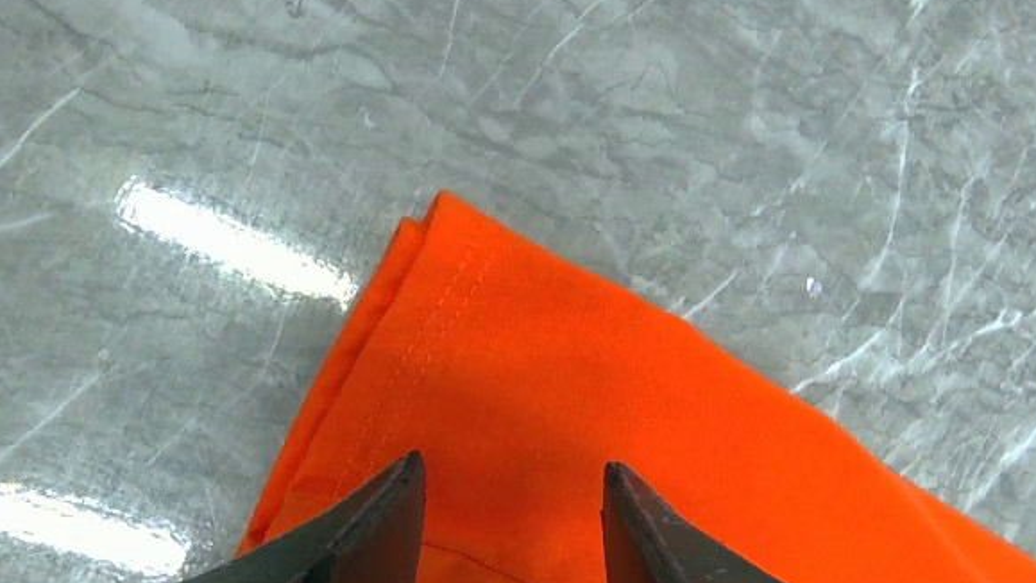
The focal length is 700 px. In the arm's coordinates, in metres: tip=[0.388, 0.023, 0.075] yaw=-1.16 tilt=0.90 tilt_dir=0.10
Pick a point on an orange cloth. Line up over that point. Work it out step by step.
Orange cloth: at (484, 353)
Where the gripper would land: (448, 446)
Offset right in the image ~ 0.009 m
Offset up in the image ~ 0.026 m
Image right, in the arm's axes = (cos(yaw), sin(yaw)) = (cos(-1.16), sin(-1.16)) = (0.399, -0.917)
Image up, in the arm's axes = (-sin(yaw), cos(yaw)) = (0.917, 0.399)
Move = offset right * image right + offset up * image up = 0.009 * (0.399, -0.917) + 0.026 * (0.917, 0.399) = (0.027, 0.002) m
Goal = tip + move = (0.388, 0.023) + (0.027, 0.002) = (0.415, 0.025) m
Length of the move = sqrt(0.027**2 + 0.002**2) = 0.027 m
Lined up before moving (within 0.02 m)? 0.027 >= 0.02, so no
